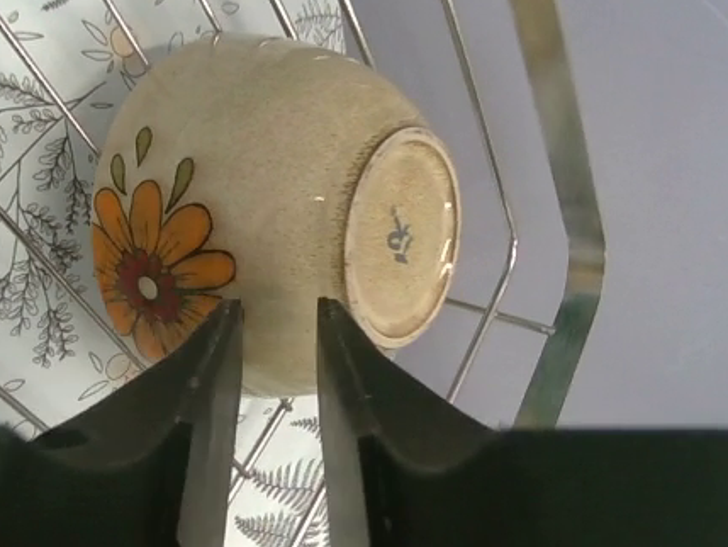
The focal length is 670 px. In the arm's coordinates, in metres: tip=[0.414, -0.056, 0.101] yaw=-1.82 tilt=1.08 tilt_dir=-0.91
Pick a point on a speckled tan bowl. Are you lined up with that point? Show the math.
Speckled tan bowl: at (250, 179)
Spot straight below the gripper: (268, 312)
Offset right in the picture ≈ -0.001 m
Offset up in the picture ≈ 0.030 m
Picture right, in the arm's axes = (cos(yaw), sin(yaw)) = (cos(-1.82), sin(-1.82)) = (-0.247, -0.969)
Picture up, in the arm's axes = (-sin(yaw), cos(yaw)) = (0.969, -0.247)
Move = offset right × picture right + offset up × picture up = -0.001 × (-0.247, -0.969) + 0.030 × (0.969, -0.247) = (0.029, -0.006) m
New position = tip + move = (0.414, -0.056) + (0.029, -0.006) = (0.443, -0.062) m
Length of the move = √(0.029² + (-0.006)²) = 0.030 m
Lined up (within 0.02 m)? 0.030 ≥ 0.02, so no
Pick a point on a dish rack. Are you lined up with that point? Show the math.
Dish rack: at (565, 136)
Spot straight below the gripper: (268, 312)
Offset right in the picture ≈ 0.111 m
Offset up in the picture ≈ 0.042 m
Picture right, in the arm's axes = (cos(yaw), sin(yaw)) = (cos(-1.82), sin(-1.82)) = (-0.247, -0.969)
Picture up, in the arm's axes = (-sin(yaw), cos(yaw)) = (0.969, -0.247)
Move = offset right × picture right + offset up × picture up = 0.111 × (-0.247, -0.969) + 0.042 × (0.969, -0.247) = (0.013, -0.118) m
New position = tip + move = (0.414, -0.056) + (0.013, -0.118) = (0.427, -0.174) m
Length of the move = √(0.013² + (-0.118)²) = 0.119 m
Lined up (within 0.02 m)? 0.119 ≥ 0.02, so no
